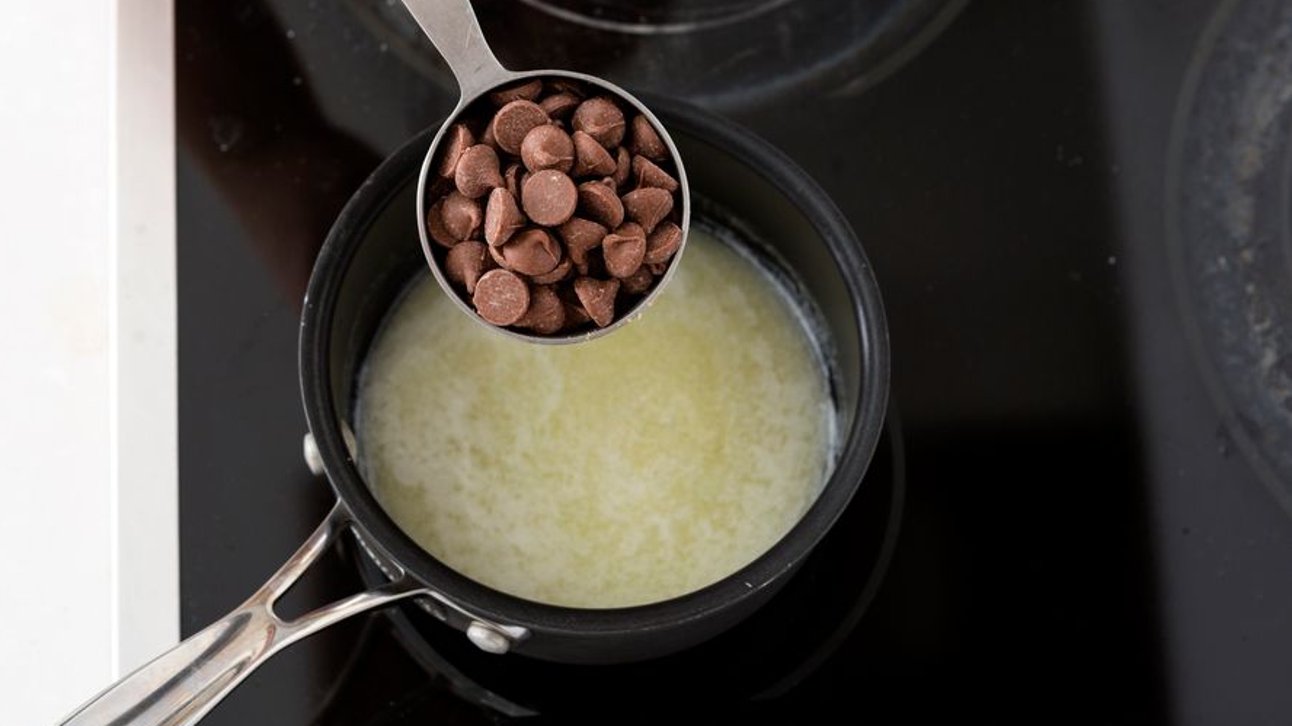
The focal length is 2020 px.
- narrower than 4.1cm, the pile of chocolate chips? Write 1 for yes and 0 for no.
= 0
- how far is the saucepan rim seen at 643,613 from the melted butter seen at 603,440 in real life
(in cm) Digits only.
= 8.6
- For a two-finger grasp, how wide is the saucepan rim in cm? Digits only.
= 15.7
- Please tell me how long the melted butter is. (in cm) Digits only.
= 14.1
